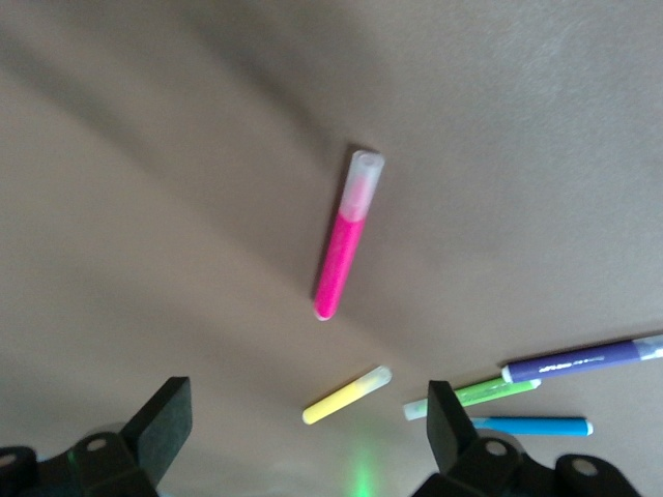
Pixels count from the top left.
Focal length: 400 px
Q1. Tap the pink marker at (367, 165) on its right side, camera view. Does the pink marker at (367, 165) end up farther or closer, relative to the blue marker at (563, 427)?
A1. farther

Q2. Which one, the pink marker at (367, 165) or the blue marker at (563, 427), is not the rightmost of the two?
A2. the pink marker

Q3. If this picture were rotated 90 degrees clockwise, which of the pink marker at (367, 165) or the blue marker at (563, 427) would be further left?
A3. the blue marker

